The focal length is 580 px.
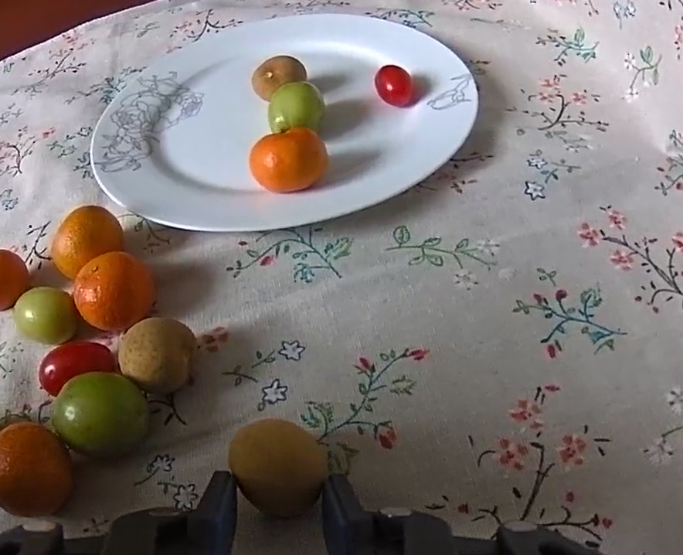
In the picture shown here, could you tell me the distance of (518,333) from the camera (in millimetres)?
201

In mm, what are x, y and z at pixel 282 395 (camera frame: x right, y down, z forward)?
(-20, 41, 195)

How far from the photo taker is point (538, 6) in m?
0.364

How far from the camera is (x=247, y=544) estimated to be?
0.160 metres

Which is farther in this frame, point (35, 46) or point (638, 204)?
point (35, 46)

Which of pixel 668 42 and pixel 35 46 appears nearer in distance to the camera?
pixel 668 42

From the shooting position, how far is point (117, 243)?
0.233m

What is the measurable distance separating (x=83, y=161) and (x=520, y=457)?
0.273 m

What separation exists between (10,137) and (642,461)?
0.405m

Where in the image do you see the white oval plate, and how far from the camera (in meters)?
(191, 171), 0.277 meters

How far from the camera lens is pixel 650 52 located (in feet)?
0.877

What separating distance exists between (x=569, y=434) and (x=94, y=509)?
6.33 inches

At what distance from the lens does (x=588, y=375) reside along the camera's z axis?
0.188 m

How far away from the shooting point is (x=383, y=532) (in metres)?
0.097

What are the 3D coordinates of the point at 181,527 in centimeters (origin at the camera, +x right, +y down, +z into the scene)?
(-2.8, 4.5, 9.4)

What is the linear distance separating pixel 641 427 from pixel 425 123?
17.3 centimetres

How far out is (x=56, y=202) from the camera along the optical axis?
28.2cm

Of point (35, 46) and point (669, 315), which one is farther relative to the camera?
point (35, 46)
